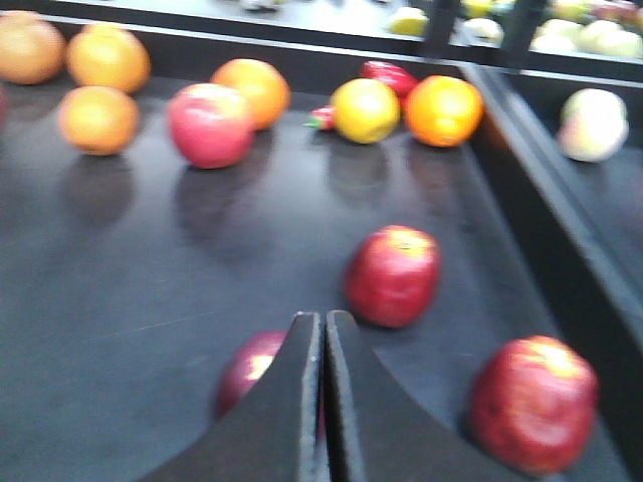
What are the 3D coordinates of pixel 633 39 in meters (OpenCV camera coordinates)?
(0.631, -0.374, 1.002)

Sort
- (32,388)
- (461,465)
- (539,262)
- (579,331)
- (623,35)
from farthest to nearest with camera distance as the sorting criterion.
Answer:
(623,35), (539,262), (579,331), (32,388), (461,465)

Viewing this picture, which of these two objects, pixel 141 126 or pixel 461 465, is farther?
pixel 141 126

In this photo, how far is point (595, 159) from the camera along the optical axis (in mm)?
699

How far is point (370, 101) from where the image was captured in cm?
64.1

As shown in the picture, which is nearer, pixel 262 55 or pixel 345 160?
pixel 345 160

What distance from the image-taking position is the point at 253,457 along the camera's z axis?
0.205ft

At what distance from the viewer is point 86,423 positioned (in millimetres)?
332

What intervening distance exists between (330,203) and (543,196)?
22.3 cm

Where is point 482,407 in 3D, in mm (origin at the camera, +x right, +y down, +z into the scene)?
(106, 118, 325)

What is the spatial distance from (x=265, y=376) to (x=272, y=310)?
0.345m

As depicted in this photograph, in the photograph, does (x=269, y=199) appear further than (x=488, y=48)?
No

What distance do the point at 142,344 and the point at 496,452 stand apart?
264 mm

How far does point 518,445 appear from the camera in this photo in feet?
1.004

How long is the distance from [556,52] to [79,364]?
881 millimetres

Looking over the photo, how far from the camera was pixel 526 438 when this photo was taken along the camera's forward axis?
303 mm

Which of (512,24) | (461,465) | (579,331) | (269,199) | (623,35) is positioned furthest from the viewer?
(623,35)

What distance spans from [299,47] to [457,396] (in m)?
0.595

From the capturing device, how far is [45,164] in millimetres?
573

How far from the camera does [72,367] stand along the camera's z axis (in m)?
0.365

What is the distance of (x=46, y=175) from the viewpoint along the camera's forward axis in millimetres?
555

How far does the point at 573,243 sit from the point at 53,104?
66.5cm

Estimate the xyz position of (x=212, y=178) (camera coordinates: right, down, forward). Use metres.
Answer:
(-0.126, -0.056, 0.585)
